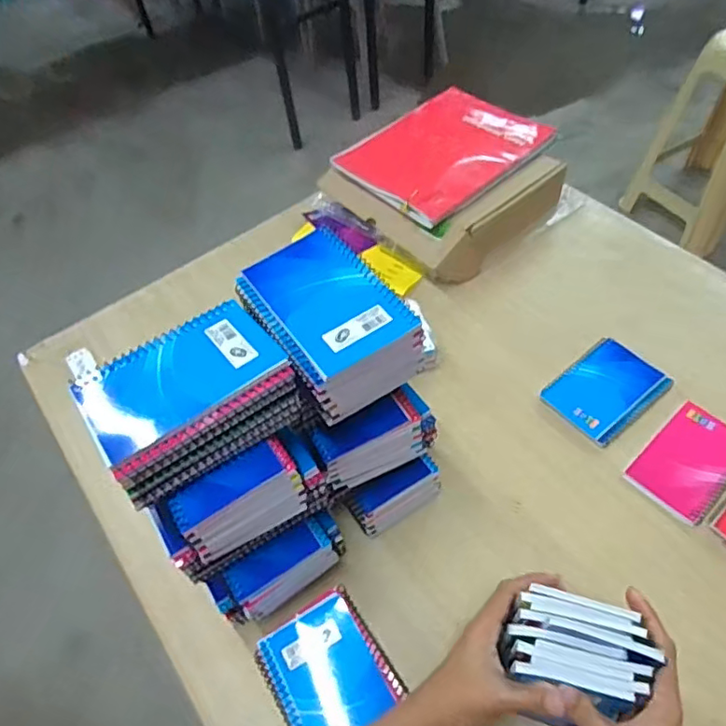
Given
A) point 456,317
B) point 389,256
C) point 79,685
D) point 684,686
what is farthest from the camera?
point 79,685

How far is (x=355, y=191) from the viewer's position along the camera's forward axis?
89.4cm

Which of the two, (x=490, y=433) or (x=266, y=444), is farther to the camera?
(x=490, y=433)

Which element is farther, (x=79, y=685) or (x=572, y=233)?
(x=79, y=685)

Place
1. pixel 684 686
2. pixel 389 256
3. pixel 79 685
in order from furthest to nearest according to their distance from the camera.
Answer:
pixel 79 685, pixel 389 256, pixel 684 686

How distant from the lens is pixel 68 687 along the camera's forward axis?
143.2 cm

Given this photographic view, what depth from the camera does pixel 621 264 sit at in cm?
82.4

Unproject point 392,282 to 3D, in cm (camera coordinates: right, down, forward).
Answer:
(4.3, -11.9, 84.4)

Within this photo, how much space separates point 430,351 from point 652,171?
6.762ft

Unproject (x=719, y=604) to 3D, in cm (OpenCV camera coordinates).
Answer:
(33.9, 22.9, 54.5)

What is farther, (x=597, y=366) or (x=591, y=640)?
(x=597, y=366)

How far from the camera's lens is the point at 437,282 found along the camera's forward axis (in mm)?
839

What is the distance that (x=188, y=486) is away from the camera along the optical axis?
40.5 centimetres

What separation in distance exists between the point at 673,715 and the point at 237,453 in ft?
1.181

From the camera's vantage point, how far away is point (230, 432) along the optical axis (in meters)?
0.392

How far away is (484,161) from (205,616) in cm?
72.5

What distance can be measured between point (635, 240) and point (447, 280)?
0.942 feet

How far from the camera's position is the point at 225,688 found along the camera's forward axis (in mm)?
672

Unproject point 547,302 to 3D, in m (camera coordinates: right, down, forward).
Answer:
(0.262, -0.085, 0.815)

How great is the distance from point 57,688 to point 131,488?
143.6cm

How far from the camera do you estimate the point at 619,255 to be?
2.741 feet

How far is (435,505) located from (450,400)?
135 millimetres

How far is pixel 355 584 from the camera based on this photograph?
1.840 feet
